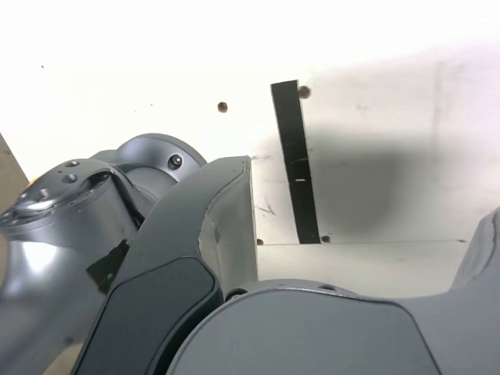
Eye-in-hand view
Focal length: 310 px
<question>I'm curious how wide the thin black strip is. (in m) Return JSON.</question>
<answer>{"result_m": 0.019}</answer>
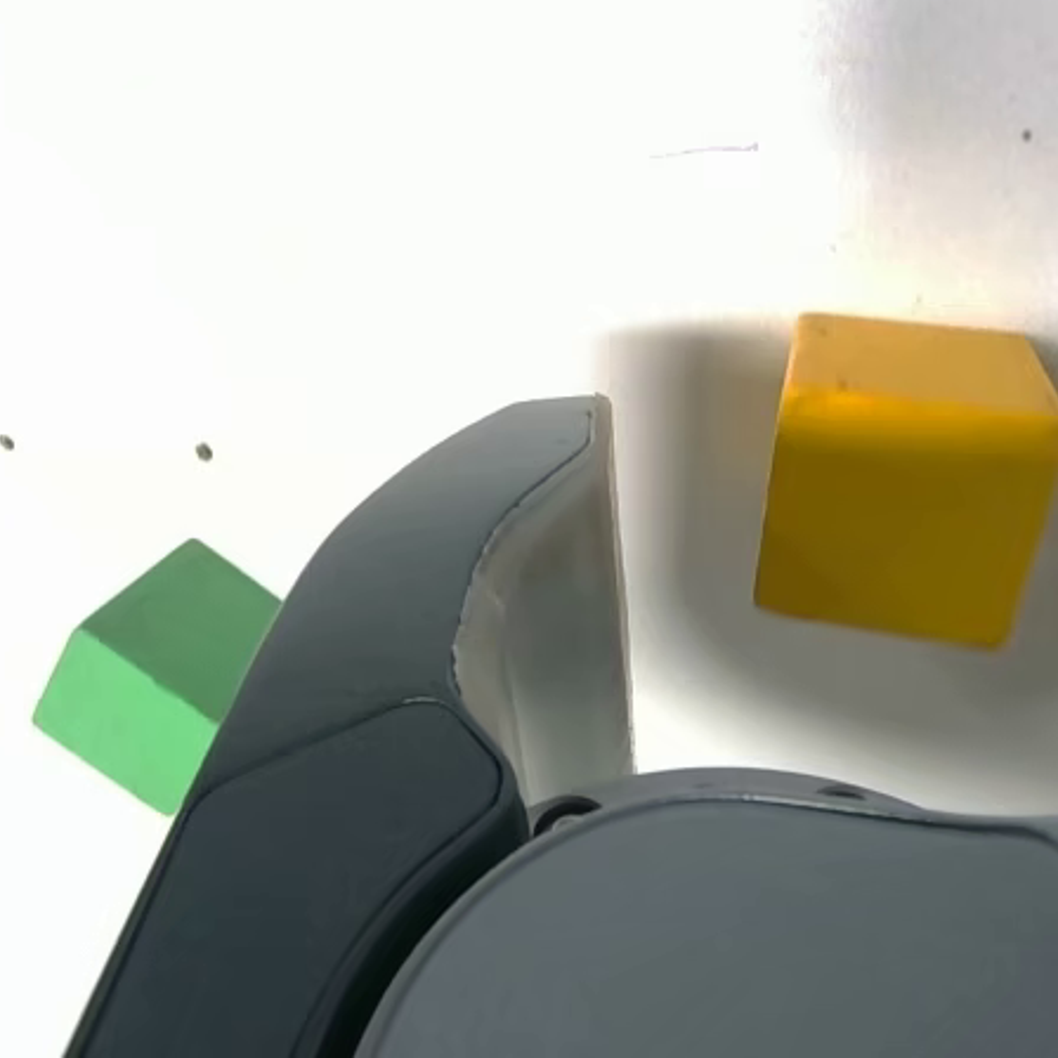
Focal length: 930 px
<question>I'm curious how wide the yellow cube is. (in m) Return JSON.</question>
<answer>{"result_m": 0.040}</answer>
